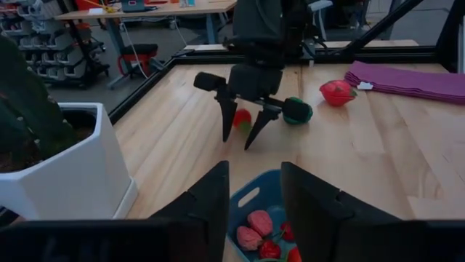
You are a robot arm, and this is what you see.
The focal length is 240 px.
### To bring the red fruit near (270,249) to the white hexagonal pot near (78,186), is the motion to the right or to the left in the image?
Left

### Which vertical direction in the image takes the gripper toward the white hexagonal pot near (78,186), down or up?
Down

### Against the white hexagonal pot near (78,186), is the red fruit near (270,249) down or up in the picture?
Down

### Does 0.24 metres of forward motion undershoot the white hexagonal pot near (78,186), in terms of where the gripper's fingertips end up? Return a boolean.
False

